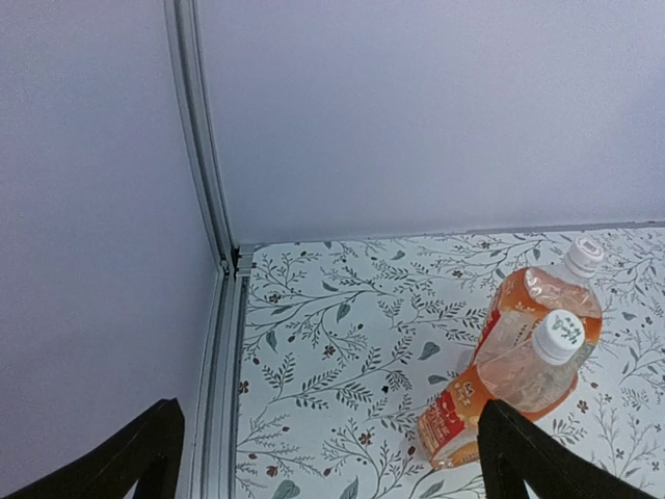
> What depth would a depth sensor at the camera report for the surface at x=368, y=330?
About 419 millimeters from the camera.
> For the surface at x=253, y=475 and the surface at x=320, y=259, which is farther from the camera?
The surface at x=320, y=259 sits farther back.
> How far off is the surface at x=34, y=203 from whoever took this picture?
Its depth is about 144 millimeters.
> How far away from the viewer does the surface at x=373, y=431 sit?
Maybe 320 millimeters.
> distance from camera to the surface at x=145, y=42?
I'd estimate 275 millimeters.
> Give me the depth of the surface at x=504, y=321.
It's about 279 millimeters away.
